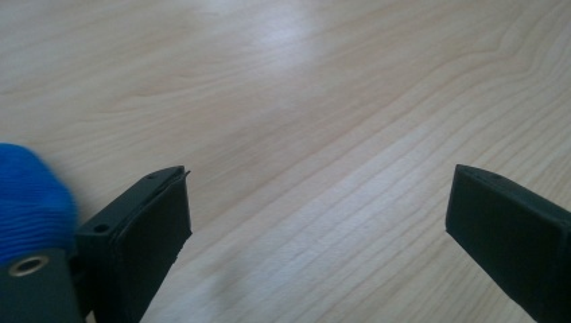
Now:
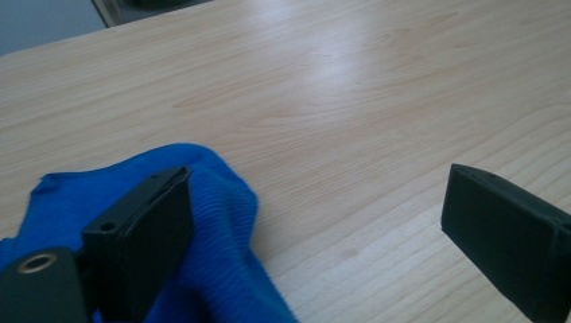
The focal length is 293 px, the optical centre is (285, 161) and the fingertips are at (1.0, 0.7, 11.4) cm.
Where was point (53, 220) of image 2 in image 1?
out of view
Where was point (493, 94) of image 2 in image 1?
[402, 47]
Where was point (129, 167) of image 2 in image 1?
out of view
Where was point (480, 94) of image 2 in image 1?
[388, 48]
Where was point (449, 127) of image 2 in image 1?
[350, 89]
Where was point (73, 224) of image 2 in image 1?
out of view
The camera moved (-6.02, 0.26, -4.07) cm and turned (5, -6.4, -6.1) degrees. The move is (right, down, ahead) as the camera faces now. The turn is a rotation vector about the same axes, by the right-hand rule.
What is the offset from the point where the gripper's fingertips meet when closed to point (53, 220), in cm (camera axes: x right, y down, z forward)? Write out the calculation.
Same point in image 1: out of view, so can't triangulate
Depth by eye ~ 18.2 cm
Right of the camera ~ -14.6 cm
Down from the camera ~ 3.7 cm
Offset = (right, down, depth) - fingertips = (-14.6, 3.7, 18.2) - (1.0, 0.7, 11.4) = (-15.6, 3.0, 6.8) cm
Would closing now pinch that exact spot? no
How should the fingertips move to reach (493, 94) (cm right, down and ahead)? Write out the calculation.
Same point in image 1: (402, 47)
Lens distortion: small
With the camera's turn undone = (402, 47) rotated by (-5, 6.4, 6.1) degrees = (448, 85)
Shift in x = 448 - 493 = -45 px
Pixels from centre = 448 - 285 = 163 px
Depth = (focal length * move right - pixels from centre * move ahead) / shift = (293 * (-6.02) - 163 * (-4.07)) / (-45) = (-1763.86 - (-663.41)) / (-45) = -1100.45 / (-45) = 24.5 cm
Right of the camera ~ 17.6 cm
Down from the camera ~ -5.6 cm
Offset = (right, down, depth) - fingertips = (17.6, -5.6, 24.5) - (1.0, 0.7, 11.4) = (16.6, -6.3, 13.1) cm
Would closing now pinch that exact spot? no
